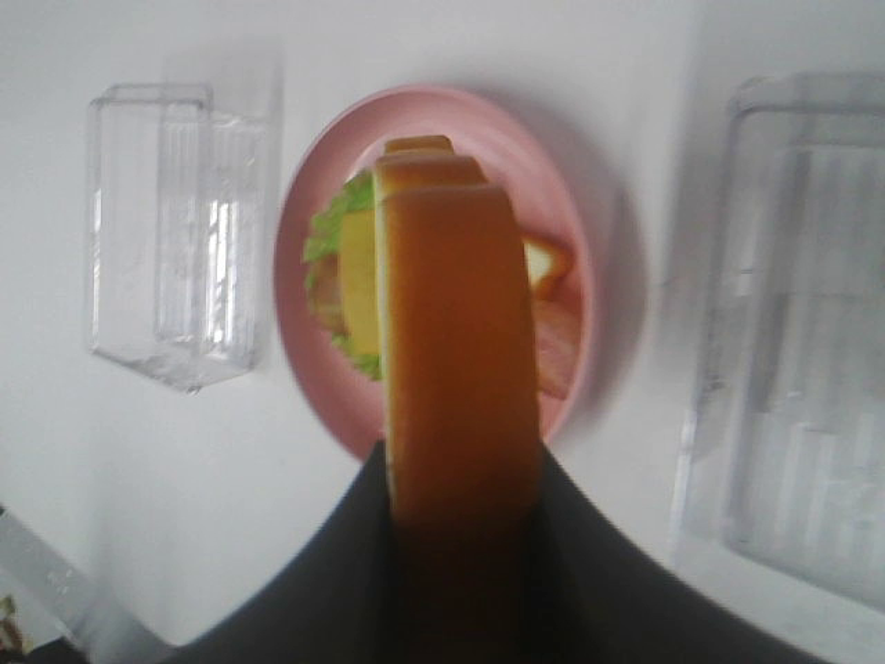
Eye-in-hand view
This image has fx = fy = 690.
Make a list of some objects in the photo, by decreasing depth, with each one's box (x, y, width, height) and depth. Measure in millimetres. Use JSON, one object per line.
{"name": "clear plastic container", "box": [87, 84, 183, 307], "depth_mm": 514}
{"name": "pink plate", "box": [274, 86, 322, 372], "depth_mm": 398}
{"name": "green lettuce", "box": [301, 170, 81, 210], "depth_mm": 373}
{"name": "bread slice", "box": [521, 232, 53, 67], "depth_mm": 310}
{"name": "pink ham slice", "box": [532, 299, 49, 99], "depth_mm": 305}
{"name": "clear plastic container", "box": [679, 75, 206, 538], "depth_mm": 278}
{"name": "bread slice", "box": [373, 151, 112, 50], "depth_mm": 112}
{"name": "bread slice", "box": [376, 185, 165, 345], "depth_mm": 82}

